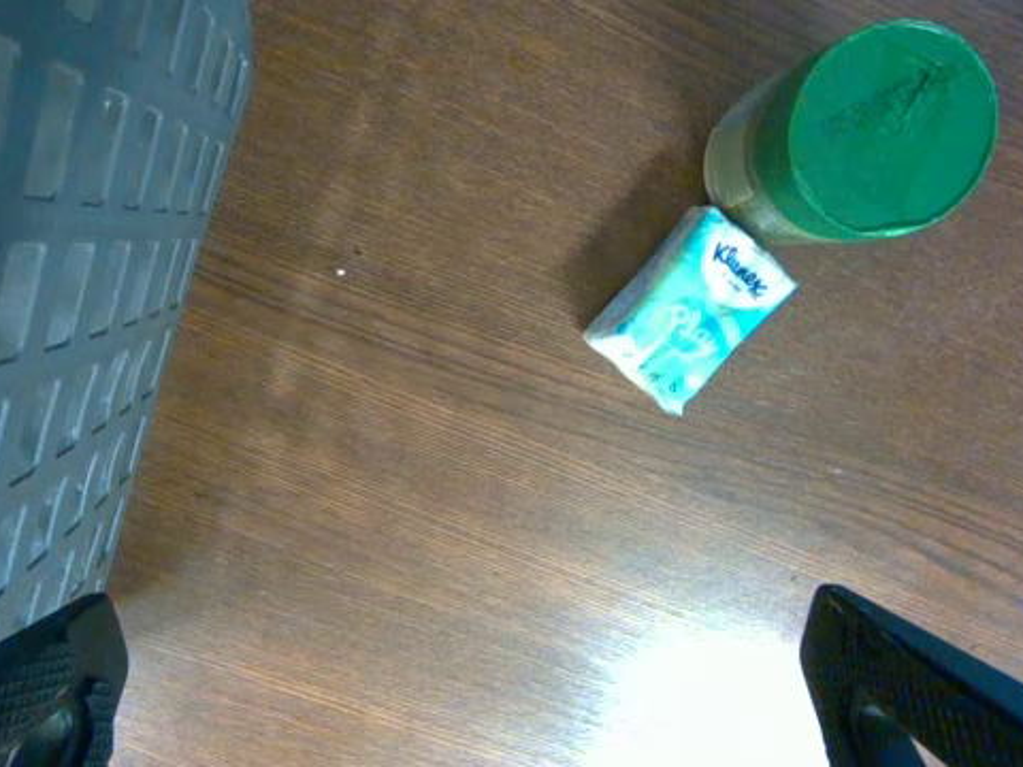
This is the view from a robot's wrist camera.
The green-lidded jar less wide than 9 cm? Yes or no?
yes
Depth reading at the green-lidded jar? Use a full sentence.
The photo places the green-lidded jar at a depth of 21.6 cm.
